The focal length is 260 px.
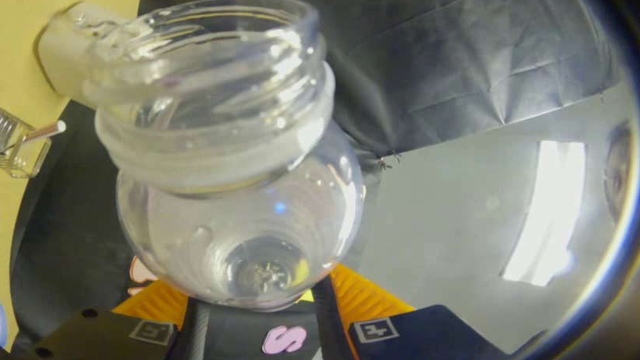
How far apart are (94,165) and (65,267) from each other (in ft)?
1.14

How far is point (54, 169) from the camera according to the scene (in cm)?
39.7

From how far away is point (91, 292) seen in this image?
0.42 meters

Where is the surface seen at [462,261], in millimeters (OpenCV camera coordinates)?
(860, 551, 1272)

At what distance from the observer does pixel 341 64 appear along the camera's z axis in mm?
729

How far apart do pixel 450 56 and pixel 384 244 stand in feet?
3.89

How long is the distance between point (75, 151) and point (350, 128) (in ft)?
3.53

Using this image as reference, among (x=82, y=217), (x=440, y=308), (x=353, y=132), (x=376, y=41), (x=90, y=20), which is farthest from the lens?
(x=353, y=132)

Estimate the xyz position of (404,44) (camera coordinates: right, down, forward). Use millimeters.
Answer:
(263, -423, 607)

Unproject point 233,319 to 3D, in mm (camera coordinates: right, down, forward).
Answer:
(-258, 549, 711)

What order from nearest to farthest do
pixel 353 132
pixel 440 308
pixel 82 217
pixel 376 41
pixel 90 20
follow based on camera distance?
pixel 440 308
pixel 90 20
pixel 82 217
pixel 376 41
pixel 353 132

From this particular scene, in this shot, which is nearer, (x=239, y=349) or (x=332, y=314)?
(x=332, y=314)

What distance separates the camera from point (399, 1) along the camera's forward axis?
45.5 cm

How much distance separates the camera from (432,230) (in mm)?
1385

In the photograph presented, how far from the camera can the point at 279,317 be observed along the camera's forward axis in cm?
84.1

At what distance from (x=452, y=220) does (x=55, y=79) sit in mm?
1729

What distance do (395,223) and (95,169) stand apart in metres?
1.47

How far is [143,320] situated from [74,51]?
37.7 centimetres

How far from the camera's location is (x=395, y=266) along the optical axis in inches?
54.61

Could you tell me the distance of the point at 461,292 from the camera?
3.969 feet

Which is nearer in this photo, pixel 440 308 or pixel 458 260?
pixel 440 308

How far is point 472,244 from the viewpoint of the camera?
4.208ft

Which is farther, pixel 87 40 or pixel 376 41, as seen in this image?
pixel 376 41
